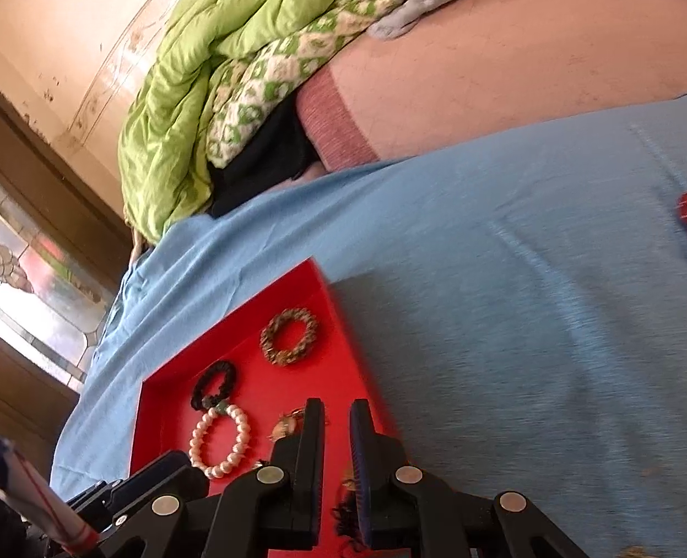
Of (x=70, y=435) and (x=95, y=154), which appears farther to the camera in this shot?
(x=95, y=154)

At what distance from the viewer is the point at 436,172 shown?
0.366 m

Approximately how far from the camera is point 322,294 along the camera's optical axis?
30.6 cm

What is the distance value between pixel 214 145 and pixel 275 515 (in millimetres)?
626

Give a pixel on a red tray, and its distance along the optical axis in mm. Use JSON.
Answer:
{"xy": [161, 409], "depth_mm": 312}

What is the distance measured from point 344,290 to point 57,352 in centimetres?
100.9

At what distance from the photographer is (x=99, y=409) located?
0.389 m

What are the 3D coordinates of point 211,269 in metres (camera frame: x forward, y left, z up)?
(0.479, 0.196, 0.018)

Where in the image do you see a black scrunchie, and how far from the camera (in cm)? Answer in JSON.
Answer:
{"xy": [228, 373], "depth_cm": 28.8}

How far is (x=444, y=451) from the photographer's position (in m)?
0.161

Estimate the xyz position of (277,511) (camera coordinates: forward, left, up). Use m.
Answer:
(0.064, 0.015, -0.054)

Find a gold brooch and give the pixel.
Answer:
(284, 429)

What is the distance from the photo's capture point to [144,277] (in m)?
0.626

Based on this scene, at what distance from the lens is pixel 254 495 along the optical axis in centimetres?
6.4

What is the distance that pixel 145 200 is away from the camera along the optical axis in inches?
23.05

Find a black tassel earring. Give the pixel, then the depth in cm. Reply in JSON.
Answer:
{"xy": [345, 513], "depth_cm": 15.0}

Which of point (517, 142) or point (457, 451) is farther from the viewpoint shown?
point (517, 142)

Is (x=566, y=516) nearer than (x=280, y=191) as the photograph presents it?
Yes

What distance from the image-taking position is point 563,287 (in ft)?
0.607

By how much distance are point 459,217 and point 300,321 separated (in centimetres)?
16.9

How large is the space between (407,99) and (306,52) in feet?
0.526

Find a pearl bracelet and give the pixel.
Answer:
(197,445)

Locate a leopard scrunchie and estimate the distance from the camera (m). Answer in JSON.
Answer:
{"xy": [272, 348], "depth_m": 0.280}
